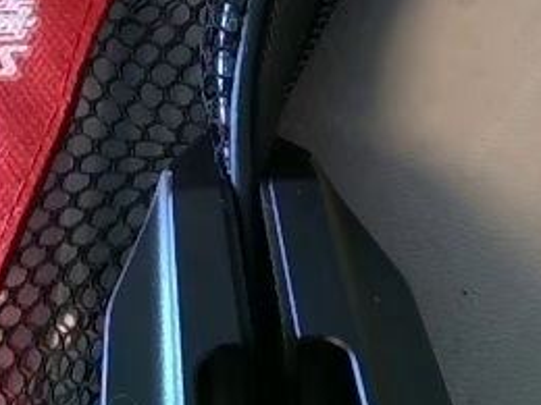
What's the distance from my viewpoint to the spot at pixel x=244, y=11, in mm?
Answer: The camera is 114 mm from the spot at pixel x=244, y=11.
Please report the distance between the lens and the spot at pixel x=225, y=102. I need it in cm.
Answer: I'd estimate 11.6 cm.
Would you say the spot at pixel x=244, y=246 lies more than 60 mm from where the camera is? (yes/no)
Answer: yes
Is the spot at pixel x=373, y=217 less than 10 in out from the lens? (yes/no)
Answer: yes
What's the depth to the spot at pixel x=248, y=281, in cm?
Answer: Looks like 11.1 cm.
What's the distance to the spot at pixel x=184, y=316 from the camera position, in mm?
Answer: 91 mm, roughly.
